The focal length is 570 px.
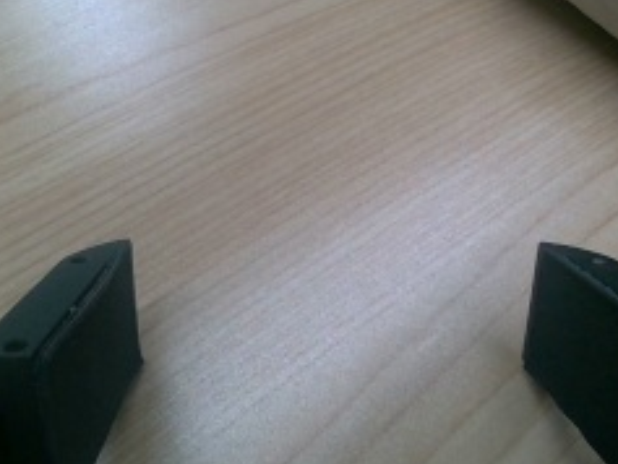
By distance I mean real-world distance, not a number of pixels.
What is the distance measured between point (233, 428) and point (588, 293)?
0.193 feet

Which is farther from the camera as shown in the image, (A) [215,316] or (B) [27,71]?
(B) [27,71]

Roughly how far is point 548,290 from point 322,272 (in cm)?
4.2

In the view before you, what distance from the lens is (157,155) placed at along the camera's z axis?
125 mm

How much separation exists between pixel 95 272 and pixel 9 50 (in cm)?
9.4

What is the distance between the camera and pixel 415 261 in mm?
113

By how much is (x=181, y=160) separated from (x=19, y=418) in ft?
0.24

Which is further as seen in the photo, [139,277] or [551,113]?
[551,113]

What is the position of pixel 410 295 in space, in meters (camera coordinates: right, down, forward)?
(0.019, 0.012, 0.109)

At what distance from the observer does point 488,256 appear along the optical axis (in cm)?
11.4

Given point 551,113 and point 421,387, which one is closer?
point 421,387

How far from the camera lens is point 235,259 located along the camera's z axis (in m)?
0.11

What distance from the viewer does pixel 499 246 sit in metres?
0.12

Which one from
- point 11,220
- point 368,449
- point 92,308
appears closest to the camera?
point 92,308

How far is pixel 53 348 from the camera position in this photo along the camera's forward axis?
0.203 ft

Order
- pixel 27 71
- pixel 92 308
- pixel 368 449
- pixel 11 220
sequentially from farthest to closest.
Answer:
pixel 27 71 > pixel 11 220 > pixel 368 449 > pixel 92 308

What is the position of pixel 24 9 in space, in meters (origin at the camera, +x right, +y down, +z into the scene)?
(-0.076, -0.060, 0.149)

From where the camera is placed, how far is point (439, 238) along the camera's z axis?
0.12 meters

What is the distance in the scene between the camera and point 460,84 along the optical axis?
0.14m

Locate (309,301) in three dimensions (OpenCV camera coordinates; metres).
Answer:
(0.000, 0.013, 0.108)

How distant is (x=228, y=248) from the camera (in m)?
0.11

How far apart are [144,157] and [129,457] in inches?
2.49

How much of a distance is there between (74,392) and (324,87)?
0.09 meters
